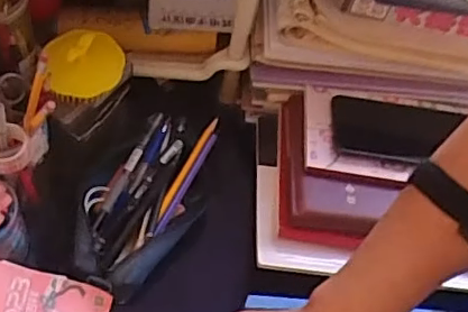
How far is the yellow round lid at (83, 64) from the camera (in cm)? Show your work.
Opposite edges: (40, 58), (126, 58)
True size ~ 7.9 cm
Size in the image = 126 - 40 = 86 px
Focal length ~ 630 px
Depth = focal length * true size / size in the image = 630 * 7.9 / 86 = 57.9 cm
